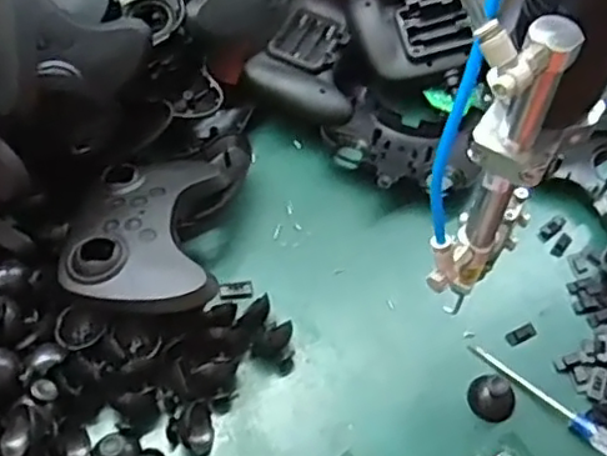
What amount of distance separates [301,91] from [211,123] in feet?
0.231

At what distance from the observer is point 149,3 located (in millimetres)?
503

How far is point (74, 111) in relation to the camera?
452mm

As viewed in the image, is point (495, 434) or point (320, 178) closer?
point (495, 434)

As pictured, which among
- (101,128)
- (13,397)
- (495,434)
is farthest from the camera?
(101,128)

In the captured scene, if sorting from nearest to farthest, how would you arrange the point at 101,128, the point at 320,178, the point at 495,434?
1. the point at 495,434
2. the point at 101,128
3. the point at 320,178

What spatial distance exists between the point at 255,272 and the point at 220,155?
0.084 metres

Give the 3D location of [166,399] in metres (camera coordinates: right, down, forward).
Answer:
(-0.074, 0.093, 0.411)

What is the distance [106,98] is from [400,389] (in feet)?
0.808

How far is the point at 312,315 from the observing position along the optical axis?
1.493 ft

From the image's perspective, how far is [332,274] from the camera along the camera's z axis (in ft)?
1.554

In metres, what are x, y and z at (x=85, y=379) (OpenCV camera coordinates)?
(-0.116, 0.081, 0.407)

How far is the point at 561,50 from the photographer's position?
0.218m

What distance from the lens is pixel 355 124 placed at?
54.9cm

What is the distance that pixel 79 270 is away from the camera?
412 mm

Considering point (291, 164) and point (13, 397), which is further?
point (291, 164)

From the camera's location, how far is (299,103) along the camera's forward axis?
524 millimetres

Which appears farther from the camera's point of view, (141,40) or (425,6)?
(425,6)

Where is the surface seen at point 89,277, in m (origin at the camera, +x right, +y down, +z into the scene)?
(-0.117, 0.027, 0.413)

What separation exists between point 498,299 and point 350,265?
0.319ft

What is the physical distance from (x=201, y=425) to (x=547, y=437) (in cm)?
19.0

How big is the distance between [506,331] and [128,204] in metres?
0.242

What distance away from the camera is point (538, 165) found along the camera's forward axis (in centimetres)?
25.7
